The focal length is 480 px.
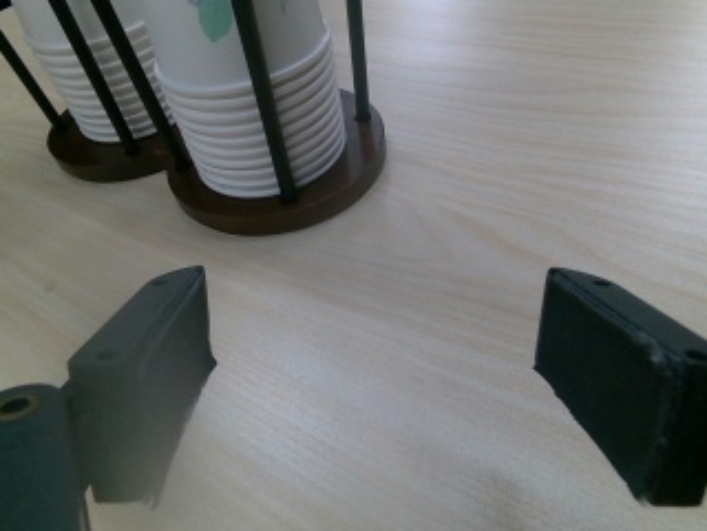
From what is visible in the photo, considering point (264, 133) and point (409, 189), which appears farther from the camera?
point (409, 189)

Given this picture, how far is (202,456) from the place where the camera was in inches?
5.80

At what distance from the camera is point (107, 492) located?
0.221ft

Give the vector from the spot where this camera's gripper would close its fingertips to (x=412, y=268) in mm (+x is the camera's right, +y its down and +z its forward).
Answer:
(19, -5, 74)

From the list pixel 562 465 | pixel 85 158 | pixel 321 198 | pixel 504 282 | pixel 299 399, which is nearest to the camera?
pixel 562 465

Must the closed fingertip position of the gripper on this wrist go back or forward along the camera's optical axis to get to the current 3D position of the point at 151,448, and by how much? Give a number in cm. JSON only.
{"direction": "back", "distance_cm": 4.5}

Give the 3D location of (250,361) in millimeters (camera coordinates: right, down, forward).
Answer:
(-36, 34, 168)

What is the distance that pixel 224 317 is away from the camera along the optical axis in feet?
0.596

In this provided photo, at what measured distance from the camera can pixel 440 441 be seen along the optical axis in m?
0.143

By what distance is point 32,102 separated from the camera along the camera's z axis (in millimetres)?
323

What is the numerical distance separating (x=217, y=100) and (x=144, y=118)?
0.098 m

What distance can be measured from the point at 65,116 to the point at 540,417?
29.7cm

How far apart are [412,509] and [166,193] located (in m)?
0.183

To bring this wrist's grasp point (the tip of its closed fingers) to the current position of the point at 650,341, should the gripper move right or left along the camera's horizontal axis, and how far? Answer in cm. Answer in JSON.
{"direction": "right", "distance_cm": 4.0}

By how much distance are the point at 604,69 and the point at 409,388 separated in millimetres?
212

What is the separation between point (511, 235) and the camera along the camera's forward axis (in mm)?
192

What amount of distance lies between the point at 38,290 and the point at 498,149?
8.53 inches

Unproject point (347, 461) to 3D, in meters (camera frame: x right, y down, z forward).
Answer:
(-0.002, 0.058, 0.142)

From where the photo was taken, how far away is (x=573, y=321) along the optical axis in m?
0.090

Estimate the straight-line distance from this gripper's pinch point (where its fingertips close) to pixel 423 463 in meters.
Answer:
0.059

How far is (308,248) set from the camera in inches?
7.87

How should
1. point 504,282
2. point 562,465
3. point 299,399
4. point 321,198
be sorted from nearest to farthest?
point 562,465, point 299,399, point 504,282, point 321,198

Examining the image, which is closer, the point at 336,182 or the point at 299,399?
the point at 299,399

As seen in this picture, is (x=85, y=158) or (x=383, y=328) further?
(x=85, y=158)

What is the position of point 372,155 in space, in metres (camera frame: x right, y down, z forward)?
(0.008, -0.050, 0.218)

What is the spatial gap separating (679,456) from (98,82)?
245 millimetres

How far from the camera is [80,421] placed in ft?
0.209
